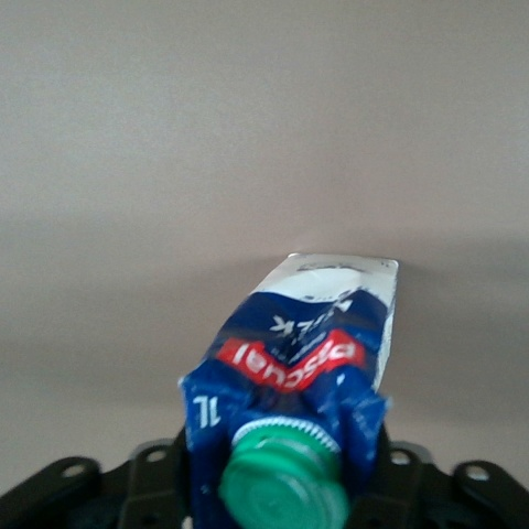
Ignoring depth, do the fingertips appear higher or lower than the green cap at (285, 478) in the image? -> Higher.
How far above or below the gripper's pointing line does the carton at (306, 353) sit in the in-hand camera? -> Up by 3.8 cm.
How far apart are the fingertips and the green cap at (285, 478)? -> 6.4 cm.
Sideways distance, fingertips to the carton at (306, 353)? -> Right by 0.7 cm.
